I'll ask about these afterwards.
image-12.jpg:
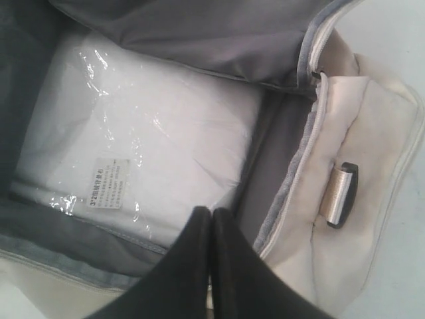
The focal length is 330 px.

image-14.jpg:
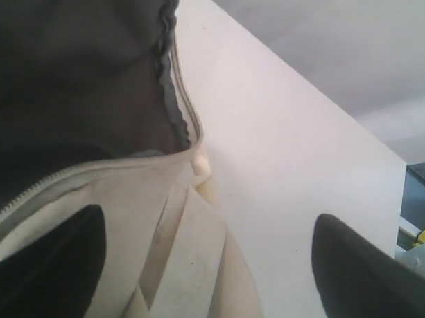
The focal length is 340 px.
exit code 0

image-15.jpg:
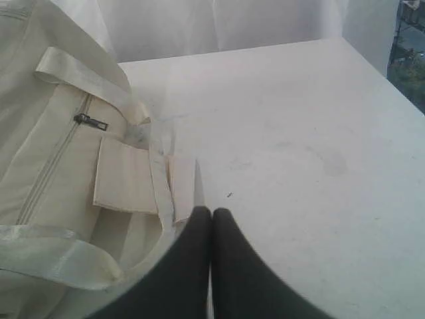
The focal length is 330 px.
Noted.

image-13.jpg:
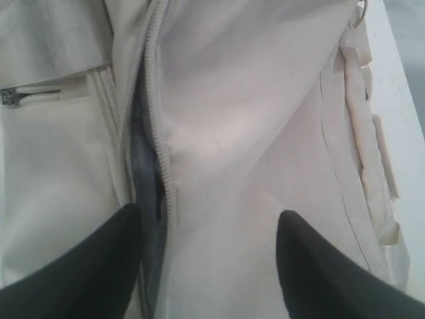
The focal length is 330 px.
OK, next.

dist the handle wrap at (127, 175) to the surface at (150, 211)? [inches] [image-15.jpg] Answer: 2.0
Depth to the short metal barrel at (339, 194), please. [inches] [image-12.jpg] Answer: 9.1
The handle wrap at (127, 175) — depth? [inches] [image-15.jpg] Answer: 13.6
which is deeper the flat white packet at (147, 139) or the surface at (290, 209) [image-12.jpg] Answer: flat white packet at (147, 139)
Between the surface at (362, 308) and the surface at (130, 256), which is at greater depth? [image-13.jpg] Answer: surface at (130, 256)
